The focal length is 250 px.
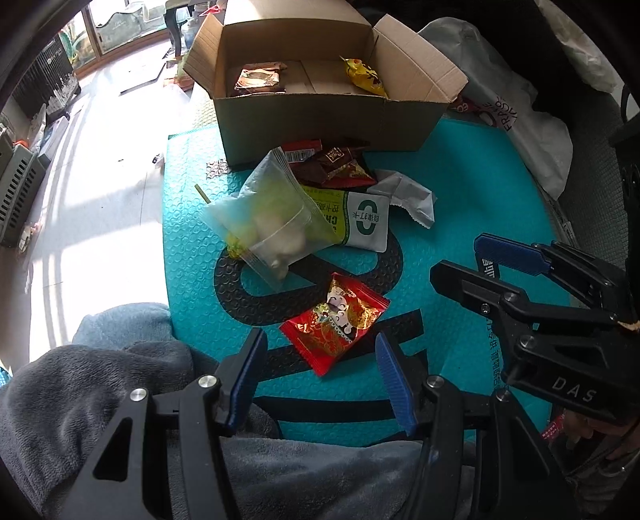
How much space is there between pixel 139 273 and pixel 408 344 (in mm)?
695

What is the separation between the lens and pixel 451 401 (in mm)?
63

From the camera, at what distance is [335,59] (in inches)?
11.91

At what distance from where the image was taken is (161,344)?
0.133 meters

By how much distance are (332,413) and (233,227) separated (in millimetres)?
172

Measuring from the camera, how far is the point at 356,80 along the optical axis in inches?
10.19

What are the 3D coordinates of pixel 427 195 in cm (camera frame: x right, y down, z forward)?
(10.1, -7.1, 20.8)

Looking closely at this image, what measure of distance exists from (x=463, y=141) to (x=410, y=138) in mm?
135

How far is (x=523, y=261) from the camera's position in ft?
0.391

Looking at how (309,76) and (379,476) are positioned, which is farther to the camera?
(309,76)

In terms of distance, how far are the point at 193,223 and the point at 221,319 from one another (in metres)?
0.093

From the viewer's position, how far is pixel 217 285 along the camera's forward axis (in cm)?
19.3

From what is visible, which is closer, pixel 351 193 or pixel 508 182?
pixel 351 193

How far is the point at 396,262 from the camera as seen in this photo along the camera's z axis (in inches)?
8.66

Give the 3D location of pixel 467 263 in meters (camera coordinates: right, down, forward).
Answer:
(0.158, -0.007, 0.228)

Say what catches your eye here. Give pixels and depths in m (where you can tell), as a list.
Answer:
- brown packet (258, 76): 0.235 m
- clear bag (268, 224)
- red snack packet (334, 324): 0.180 m
- grey blanket (88, 380)
- white wrapper (408, 196): 0.213 m
- green-white packet (360, 218): 0.212 m

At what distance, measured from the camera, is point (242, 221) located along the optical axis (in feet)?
0.572

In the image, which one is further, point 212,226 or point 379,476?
point 212,226
